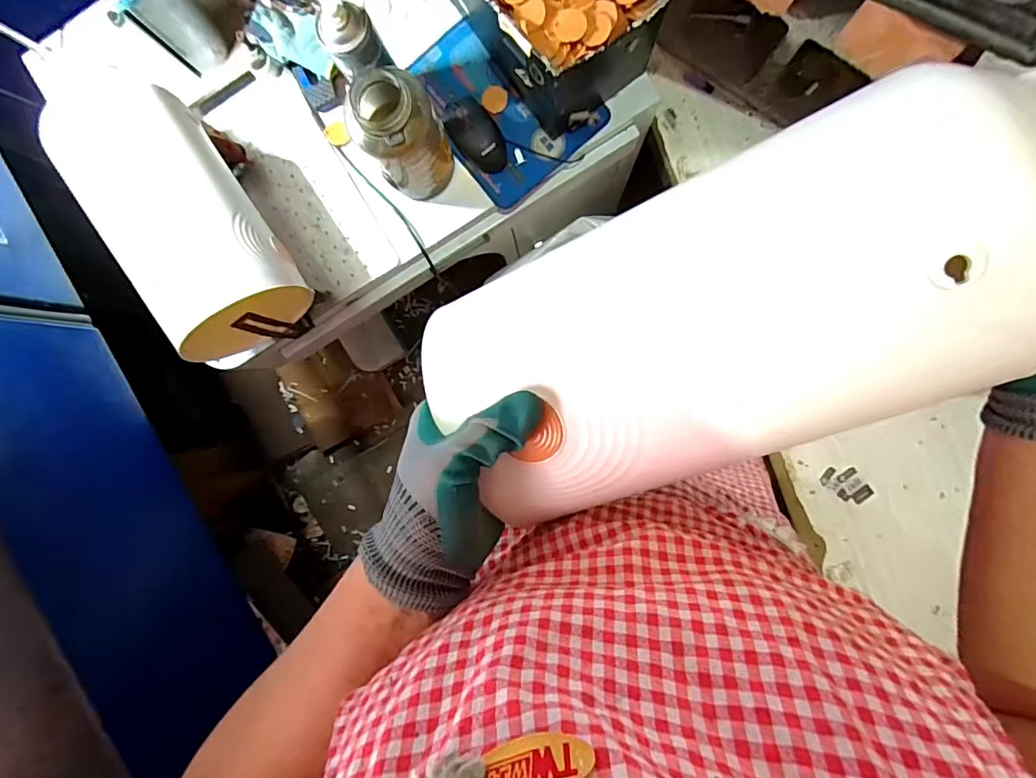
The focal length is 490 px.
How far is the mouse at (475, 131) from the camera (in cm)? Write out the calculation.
Edges: (454, 101), (498, 173)
Real size ≈ 12.2 cm
Size in pixels = sqrt((498 - 454)^2 + (173 - 101)^2) = 84 px
Distance from the camera = focal length * real size / size in pixels = 490 * 12.2 / 84 = 71.2 cm
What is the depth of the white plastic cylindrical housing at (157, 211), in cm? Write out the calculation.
Edges: (69, 60), (259, 348)
Real size ≈ 41.6 cm
Size in pixels = sqrt((259 - 69)^2 + (348 - 60)^2) = 345 px
Distance from the camera = focal length * real size / size in pixels = 490 * 41.6 / 345 = 59.1 cm
